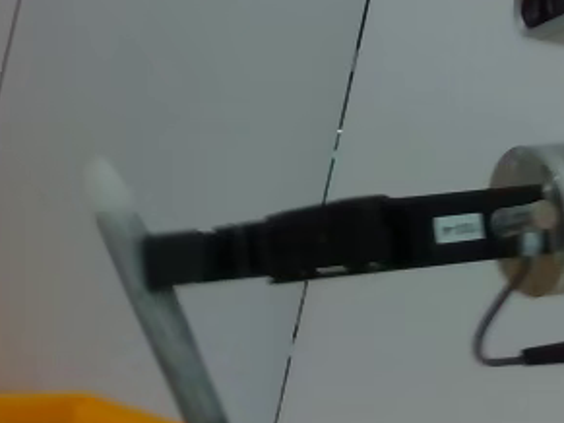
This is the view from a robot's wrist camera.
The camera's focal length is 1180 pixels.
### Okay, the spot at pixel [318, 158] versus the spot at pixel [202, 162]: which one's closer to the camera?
spot at pixel [202, 162]

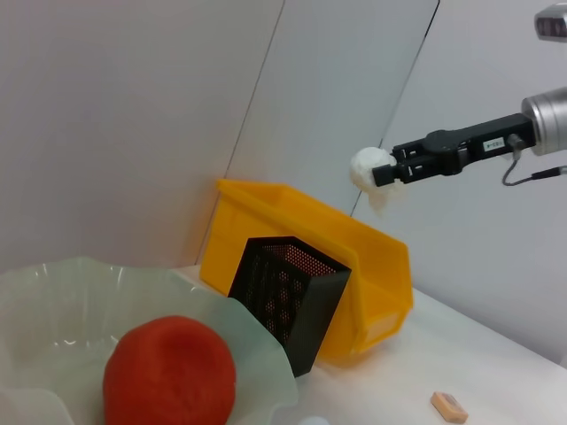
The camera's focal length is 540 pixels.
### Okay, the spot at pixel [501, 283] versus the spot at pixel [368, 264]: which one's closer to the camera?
spot at pixel [368, 264]

